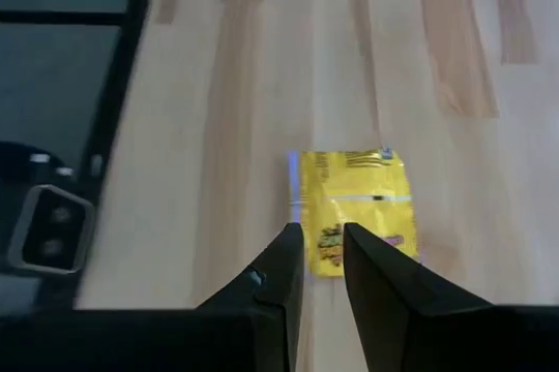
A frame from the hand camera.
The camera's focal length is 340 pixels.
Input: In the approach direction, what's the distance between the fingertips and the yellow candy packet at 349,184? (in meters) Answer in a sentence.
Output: The gripper's remaining advance to be level with the yellow candy packet at 349,184 is 0.096 meters.
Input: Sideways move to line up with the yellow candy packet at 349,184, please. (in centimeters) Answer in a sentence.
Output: Relative to the jaws, the side-to-side position of the yellow candy packet at 349,184 is 2.1 centimeters right.
